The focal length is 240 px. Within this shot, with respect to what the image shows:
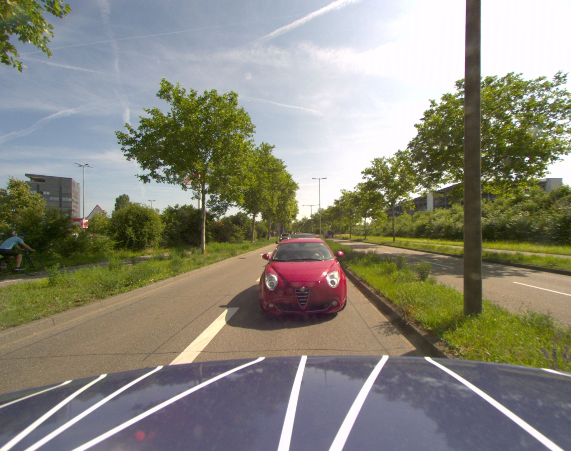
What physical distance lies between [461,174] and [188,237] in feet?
90.6

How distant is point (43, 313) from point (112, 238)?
55.2 ft

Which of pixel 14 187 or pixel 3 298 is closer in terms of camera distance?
pixel 3 298

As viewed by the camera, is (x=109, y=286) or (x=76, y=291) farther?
(x=76, y=291)

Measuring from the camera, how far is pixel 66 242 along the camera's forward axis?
52.8ft

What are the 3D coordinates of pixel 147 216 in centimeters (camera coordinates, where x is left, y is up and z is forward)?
(1090, 63, 2032)

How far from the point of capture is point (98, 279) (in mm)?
8178

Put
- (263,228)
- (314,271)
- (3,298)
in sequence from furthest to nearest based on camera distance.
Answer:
(263,228) > (3,298) > (314,271)

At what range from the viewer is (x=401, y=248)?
2264 centimetres

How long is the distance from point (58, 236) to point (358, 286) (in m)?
16.4

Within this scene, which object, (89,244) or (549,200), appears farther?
(549,200)

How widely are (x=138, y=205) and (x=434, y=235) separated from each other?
4119cm

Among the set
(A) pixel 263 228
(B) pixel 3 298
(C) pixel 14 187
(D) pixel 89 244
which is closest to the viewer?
(B) pixel 3 298

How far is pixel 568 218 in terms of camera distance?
62.3 feet

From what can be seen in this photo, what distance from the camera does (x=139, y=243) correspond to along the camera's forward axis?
20118 millimetres

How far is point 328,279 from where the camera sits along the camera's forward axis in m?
4.32

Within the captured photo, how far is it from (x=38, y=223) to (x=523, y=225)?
38.2m

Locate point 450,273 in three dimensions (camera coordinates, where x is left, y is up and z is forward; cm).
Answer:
(-680, -197, 926)

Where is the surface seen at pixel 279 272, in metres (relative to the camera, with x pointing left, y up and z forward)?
(0.11, -0.95, 4.84)

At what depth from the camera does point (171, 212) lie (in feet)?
96.3

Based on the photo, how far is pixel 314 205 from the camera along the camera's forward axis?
237 feet

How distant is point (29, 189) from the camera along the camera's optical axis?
20.6 metres

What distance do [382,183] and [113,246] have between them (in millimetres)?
27895
